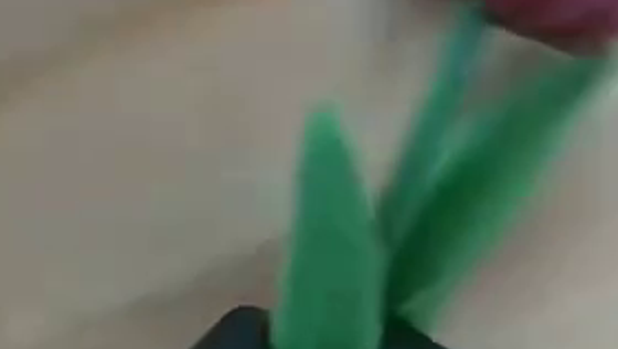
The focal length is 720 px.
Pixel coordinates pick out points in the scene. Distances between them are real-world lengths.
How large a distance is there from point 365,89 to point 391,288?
28 mm

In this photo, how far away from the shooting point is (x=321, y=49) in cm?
9.6

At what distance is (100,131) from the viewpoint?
0.095 m

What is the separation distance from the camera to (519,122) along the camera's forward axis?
0.100 meters

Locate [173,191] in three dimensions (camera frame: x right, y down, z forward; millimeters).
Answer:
(-19, 2, 99)

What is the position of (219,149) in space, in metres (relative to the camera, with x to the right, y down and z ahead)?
(-0.012, -0.003, 0.098)

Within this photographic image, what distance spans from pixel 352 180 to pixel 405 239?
0.040 feet

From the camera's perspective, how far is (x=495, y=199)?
0.339 ft

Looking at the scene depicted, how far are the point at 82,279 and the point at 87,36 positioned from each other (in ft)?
0.113

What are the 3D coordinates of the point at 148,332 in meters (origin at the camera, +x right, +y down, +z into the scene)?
(-0.024, 0.024, 0.105)

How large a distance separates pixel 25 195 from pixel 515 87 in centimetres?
6.8

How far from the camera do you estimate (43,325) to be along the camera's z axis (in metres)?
0.102

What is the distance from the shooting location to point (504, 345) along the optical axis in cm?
11.7

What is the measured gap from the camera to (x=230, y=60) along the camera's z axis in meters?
0.095

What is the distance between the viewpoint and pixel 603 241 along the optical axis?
113 millimetres

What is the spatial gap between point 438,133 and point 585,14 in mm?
23

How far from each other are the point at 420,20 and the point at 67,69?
0.046m

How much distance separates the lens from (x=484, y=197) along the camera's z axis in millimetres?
103
